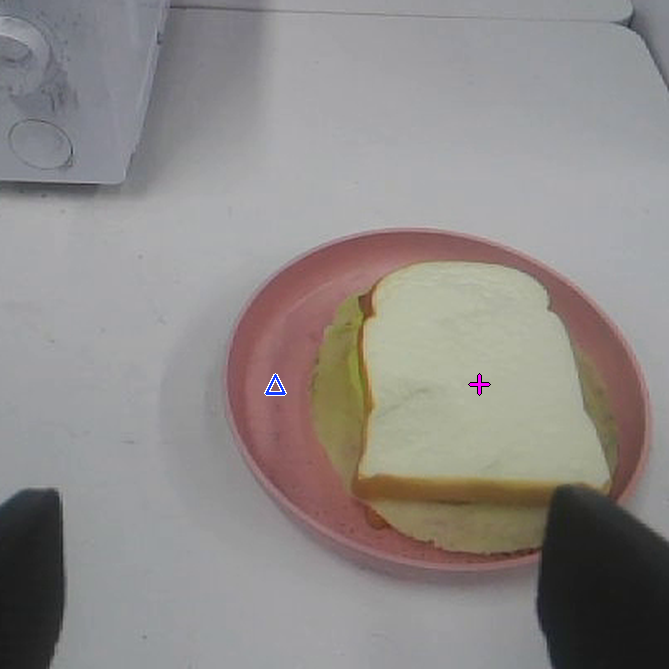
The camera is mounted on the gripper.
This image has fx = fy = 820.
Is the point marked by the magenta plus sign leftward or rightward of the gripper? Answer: right
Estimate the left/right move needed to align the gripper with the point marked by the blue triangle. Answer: left by 1.0 centimetres
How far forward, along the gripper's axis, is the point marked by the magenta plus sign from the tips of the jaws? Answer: 24.0 centimetres
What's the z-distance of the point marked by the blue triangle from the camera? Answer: 42.8 centimetres
